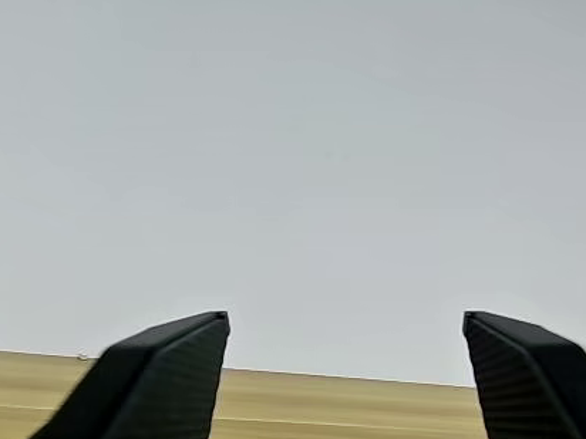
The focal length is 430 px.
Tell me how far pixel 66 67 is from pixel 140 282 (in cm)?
29.2

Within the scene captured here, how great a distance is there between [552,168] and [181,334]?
0.66 metres

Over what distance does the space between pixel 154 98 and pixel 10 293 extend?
1.124ft

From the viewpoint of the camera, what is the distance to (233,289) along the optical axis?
640mm

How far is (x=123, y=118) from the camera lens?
638 millimetres

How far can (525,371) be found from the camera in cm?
6.3

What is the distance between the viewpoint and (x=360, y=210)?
62.2cm

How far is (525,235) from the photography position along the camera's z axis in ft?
1.99

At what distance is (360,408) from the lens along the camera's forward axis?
22.50 inches

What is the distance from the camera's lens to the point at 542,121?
0.60 meters

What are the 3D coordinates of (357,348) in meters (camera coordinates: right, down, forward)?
(0.098, 0.197, 0.633)

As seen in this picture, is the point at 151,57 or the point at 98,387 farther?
the point at 151,57

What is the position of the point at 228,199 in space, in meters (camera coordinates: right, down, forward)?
(-0.089, -0.026, 0.635)

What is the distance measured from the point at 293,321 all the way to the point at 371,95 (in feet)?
1.11

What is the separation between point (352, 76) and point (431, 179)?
7.00 inches

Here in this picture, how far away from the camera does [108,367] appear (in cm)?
6.9

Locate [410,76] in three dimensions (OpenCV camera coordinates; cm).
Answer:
(16.1, -19.4, 60.7)

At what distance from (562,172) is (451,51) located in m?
0.23

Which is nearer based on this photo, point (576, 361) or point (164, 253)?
point (576, 361)

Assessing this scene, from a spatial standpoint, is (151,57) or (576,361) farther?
(151,57)

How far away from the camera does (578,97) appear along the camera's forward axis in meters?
0.59
